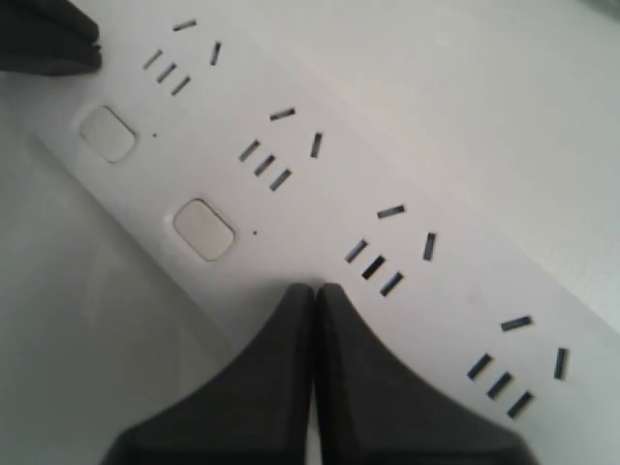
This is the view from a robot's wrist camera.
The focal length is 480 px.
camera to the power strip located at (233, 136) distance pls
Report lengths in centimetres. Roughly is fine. 13 centimetres
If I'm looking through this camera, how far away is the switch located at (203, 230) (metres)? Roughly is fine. 0.13 metres
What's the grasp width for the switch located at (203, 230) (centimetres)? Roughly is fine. 1 centimetre
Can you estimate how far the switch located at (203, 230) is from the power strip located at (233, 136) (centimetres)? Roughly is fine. 3 centimetres
